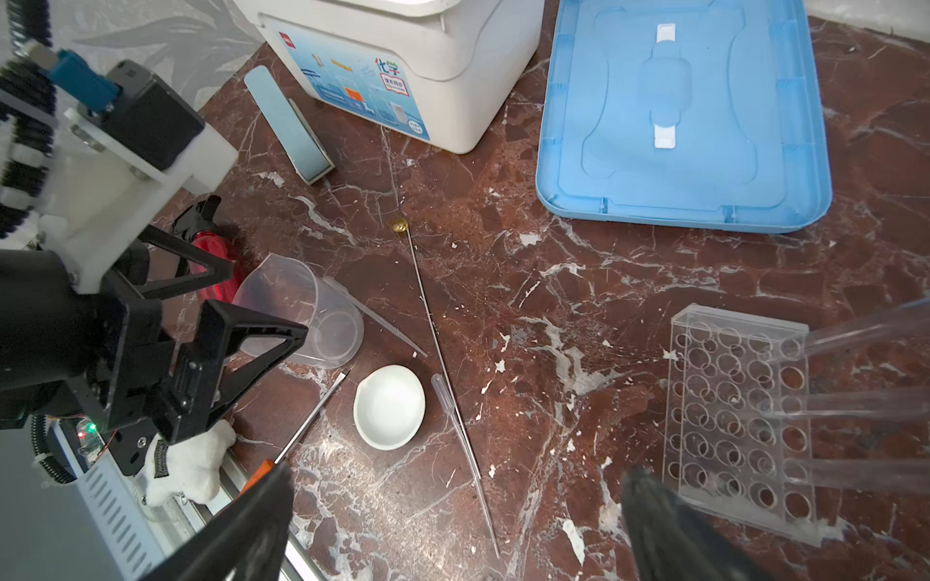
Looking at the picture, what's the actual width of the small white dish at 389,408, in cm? About 6.4 cm.
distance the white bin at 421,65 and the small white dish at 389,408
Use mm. About 276 mm.
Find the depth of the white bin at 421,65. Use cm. About 27.2 cm.
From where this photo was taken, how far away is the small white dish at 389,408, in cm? About 29.4 cm.
